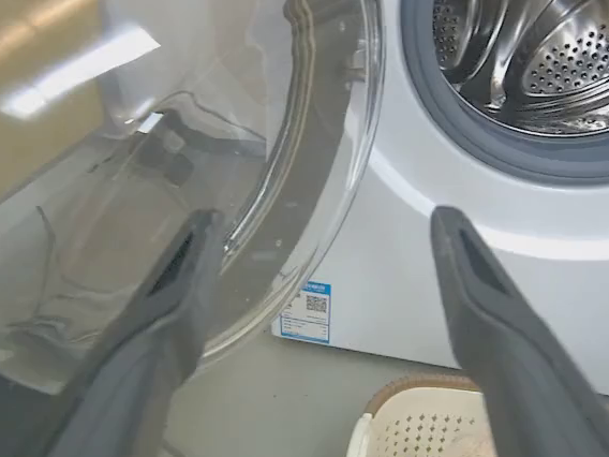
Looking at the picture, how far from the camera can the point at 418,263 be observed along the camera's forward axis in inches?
23.30

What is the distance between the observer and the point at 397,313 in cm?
64.8

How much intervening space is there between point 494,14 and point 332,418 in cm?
63.0

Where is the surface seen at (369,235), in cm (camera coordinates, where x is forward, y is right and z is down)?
(58.7, 7.1, 0.8)

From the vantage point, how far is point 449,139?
0.519 meters

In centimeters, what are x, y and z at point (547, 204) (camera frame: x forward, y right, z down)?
(52.7, 25.0, -2.4)

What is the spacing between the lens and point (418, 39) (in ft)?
1.525

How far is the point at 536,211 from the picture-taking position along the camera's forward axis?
534 mm

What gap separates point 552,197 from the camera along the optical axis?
52.1cm

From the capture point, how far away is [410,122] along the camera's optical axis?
516 mm

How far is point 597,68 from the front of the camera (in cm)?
73.2

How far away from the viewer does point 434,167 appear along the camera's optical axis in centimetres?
53.9

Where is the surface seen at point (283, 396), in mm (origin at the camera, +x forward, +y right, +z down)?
(696, -28, 217)
